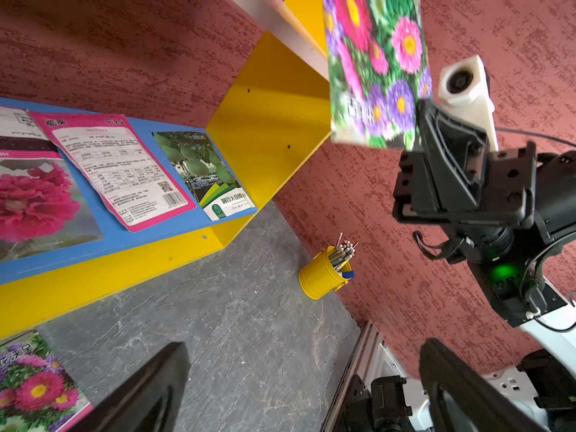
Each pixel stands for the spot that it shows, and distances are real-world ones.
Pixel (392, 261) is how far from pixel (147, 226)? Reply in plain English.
About 64.4 cm apart.
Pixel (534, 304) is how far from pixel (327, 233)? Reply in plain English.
About 59.8 cm apart.
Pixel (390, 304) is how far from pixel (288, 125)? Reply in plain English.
About 60.8 cm apart.
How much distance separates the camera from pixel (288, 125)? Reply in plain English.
Approximately 42.2 cm.
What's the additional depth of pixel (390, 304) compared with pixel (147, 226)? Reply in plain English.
Pixel (390, 304) is 43.1 cm farther back.
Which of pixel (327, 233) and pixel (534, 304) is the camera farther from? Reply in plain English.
The farther one is pixel (327, 233).
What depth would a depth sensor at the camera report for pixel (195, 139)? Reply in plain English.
Roughly 46.8 cm.
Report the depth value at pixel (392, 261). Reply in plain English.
Roughly 71.5 cm from the viewpoint.
